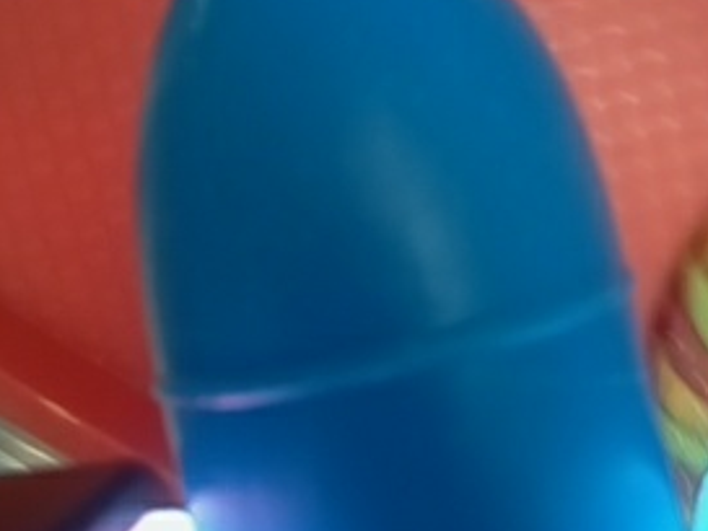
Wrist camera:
Does pixel (53, 135) fall at a range of less than 51cm from the camera?
A. No
B. Yes
B

In this picture, how far from the camera is pixel (55, 345)?
A. 13.0cm
B. 21.9cm
B

Can you tell how far pixel (662, 167) is from the camera?
A. 32.1cm
B. 19.7cm
B

Kindly provide the distance between pixel (73, 397) and pixel (55, 345).
A. 1.4cm
B. 2.9cm
A

Estimate, in the real 3D scene, the distance from pixel (683, 208) to pixel (644, 221). Answer in cm.
1.0cm.

Please tell me the depth of pixel (73, 397) as seen from the camera.
A. 9.3cm
B. 14.1cm
C. 21.4cm
C

How far does pixel (558, 32) sit from pixel (53, 135)?
A. 3.2cm
B. 12.4cm
C. 6.3cm
D. 24.5cm
B

At what distance from the camera does pixel (683, 208) appear?
A. 19.7cm
B. 6.8cm
C. 11.6cm
D. 33.6cm
A

